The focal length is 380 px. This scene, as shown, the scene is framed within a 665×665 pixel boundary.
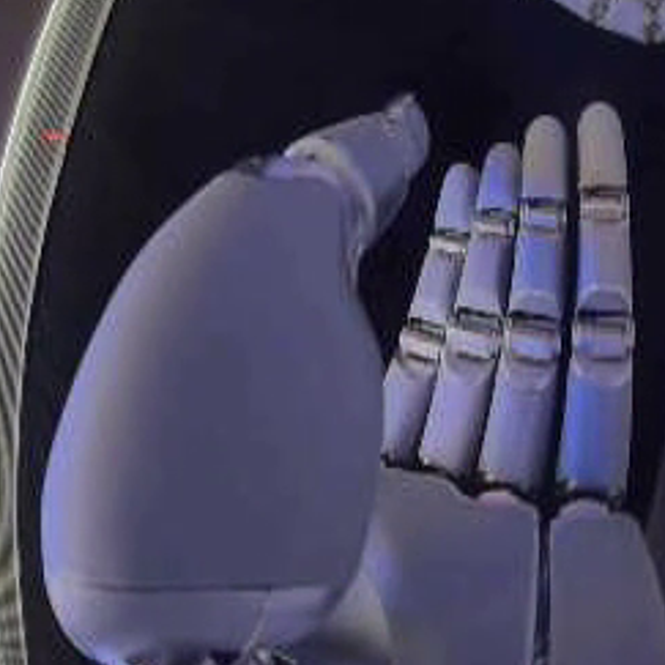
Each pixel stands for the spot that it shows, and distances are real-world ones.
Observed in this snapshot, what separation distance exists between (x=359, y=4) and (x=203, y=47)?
1.348 feet

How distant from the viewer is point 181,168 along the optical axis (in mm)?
741

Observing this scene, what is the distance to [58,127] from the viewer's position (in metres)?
0.97

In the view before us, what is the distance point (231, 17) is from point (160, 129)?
0.28 metres

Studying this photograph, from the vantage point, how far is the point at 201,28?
766 millimetres

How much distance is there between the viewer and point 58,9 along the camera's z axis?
86.9 cm

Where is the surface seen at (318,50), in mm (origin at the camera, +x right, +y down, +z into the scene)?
(-28, -429, 618)

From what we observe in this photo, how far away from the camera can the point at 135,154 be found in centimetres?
81.8

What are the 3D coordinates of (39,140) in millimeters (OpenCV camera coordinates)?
(-990, -464, 934)

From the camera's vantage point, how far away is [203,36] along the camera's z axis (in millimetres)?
758

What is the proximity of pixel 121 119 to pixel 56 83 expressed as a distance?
405 millimetres

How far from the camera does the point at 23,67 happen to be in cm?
83.0

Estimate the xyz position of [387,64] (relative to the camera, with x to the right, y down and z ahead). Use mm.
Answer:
(96, -373, 568)

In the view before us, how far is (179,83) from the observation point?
77.6 cm

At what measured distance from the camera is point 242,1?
0.72 m
